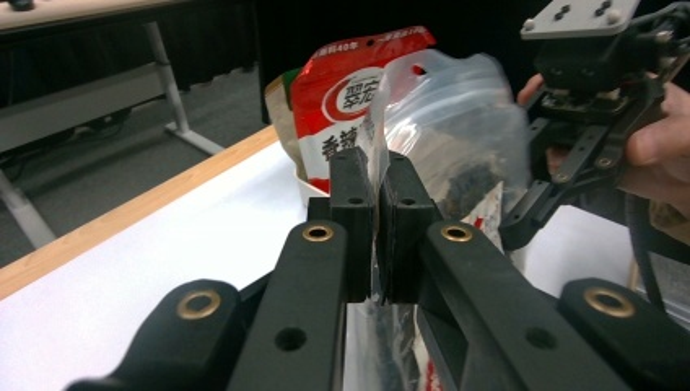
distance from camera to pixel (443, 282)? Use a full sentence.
Measured from the camera, pixel (443, 282) is 2.7 inches away.
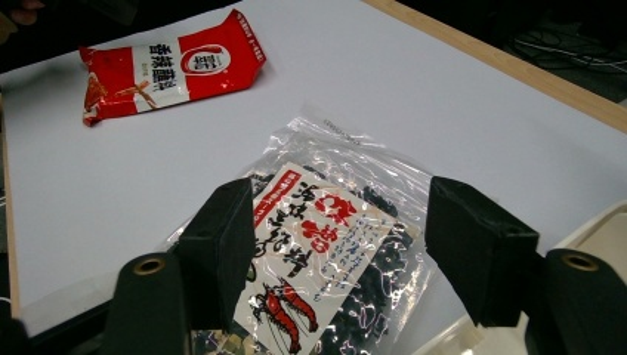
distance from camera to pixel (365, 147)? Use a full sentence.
Measured from the camera, pixel (365, 147) is 12.0 inches away.
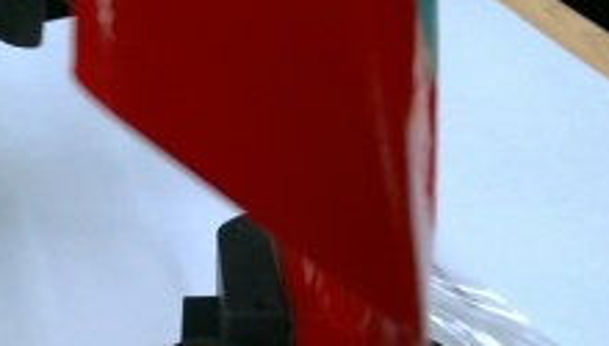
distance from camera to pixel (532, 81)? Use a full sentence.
Measured from the camera, pixel (532, 81) is 18.8 inches away.
